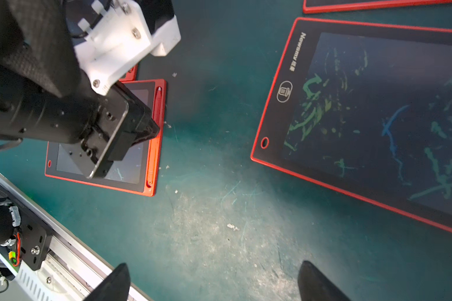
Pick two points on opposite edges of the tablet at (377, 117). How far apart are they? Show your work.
Real size ~ 15.0 cm
Endpoints: (370, 202), (385, 25)
Apparent size = sqrt((385 - 370)**2 + (202 - 25)**2) = 178 px
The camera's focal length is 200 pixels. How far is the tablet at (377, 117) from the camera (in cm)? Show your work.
Depth = focal length * real size / apparent size = 200 * 15.0 / 178 = 16.9 cm
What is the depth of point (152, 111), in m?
0.26
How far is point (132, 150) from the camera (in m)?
0.27
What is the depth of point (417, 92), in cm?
16.7
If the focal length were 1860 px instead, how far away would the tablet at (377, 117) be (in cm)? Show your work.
Depth = focal length * real size / apparent size = 1860 * 15.0 / 178 = 156.7 cm
